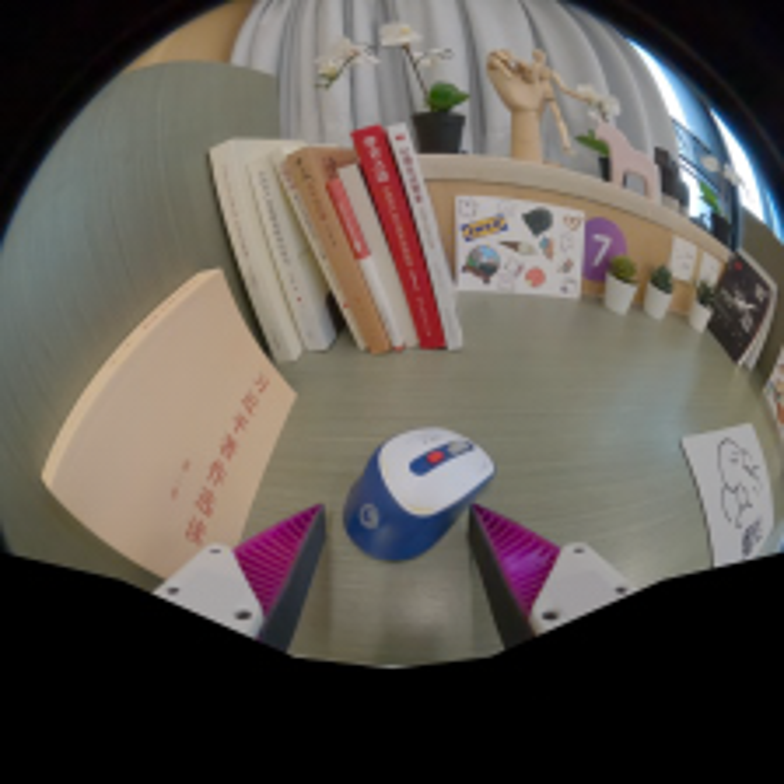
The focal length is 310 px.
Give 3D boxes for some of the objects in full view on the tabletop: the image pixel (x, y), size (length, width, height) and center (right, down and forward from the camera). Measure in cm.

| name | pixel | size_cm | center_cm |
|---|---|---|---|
| blue and white mouse | [411, 491] | [10.0, 6.0, 4.2] | [1.7, 6.6, 19.1] |

